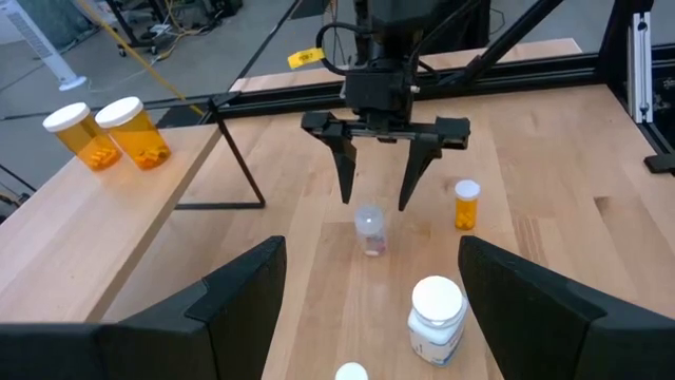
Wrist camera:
1. Measured directly from the gripper's fingertips, is the orange pill bottle seen at (122,117) at most 100 mm away?
Nope.
2. Is the white cap seen at (74,112) to be moved right or left in the image to line up with the gripper, which stays still?
right
3. If the gripper travels 190 mm the way it's pointing, do its fingertips pass the point level with the white cap seen at (74,112)?
Nope.
